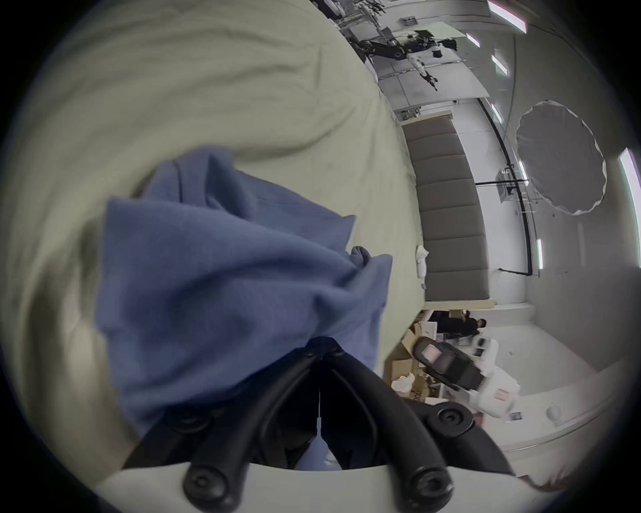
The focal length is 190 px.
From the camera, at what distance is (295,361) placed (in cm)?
7.9

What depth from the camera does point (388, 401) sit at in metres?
0.05

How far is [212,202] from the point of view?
0.10 metres

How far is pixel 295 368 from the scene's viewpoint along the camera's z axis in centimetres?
7.4

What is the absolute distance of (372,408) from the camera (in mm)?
52
